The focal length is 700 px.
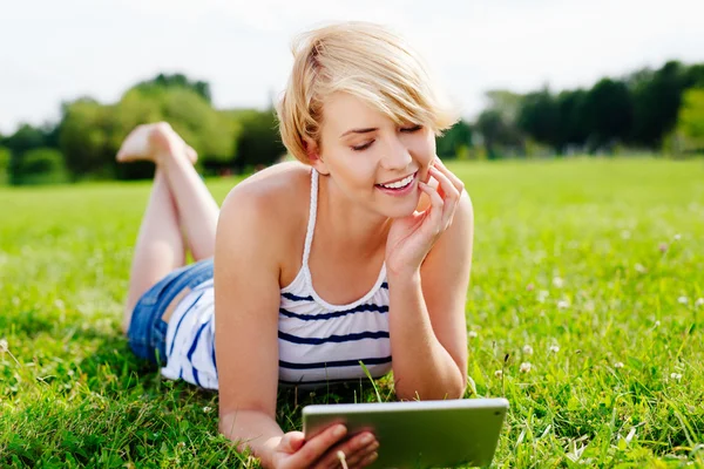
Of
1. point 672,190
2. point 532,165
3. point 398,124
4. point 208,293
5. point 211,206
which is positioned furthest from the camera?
point 532,165

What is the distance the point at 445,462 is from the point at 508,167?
42.2 m

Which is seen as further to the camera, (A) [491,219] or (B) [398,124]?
(A) [491,219]

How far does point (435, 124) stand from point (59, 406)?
5.76 feet

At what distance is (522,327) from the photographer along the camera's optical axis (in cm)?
361

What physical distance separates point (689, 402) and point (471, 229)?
99cm

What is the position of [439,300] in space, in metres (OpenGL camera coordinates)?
(0.34, -0.26, -2.73)

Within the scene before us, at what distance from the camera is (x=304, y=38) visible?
7.83 ft

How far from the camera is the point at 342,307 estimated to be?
2.67 metres

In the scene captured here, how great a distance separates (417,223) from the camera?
2.48 m

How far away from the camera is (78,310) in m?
4.53

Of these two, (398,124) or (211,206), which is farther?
(211,206)

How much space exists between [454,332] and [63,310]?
9.42 ft

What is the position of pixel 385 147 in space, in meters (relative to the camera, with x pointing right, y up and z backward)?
(0.11, 0.27, -2.21)

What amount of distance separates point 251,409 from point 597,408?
122 centimetres

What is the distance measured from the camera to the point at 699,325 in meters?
3.36

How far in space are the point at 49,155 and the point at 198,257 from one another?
7571cm

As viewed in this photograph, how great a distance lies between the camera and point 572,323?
3.59 meters

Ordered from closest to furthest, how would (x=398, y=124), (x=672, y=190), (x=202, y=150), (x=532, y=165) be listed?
(x=398, y=124) → (x=672, y=190) → (x=532, y=165) → (x=202, y=150)

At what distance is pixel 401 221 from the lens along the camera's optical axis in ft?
8.17

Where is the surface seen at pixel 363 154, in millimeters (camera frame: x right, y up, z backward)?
(35, 255, -2225)

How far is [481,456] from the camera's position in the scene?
209 cm

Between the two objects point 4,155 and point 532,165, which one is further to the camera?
point 4,155
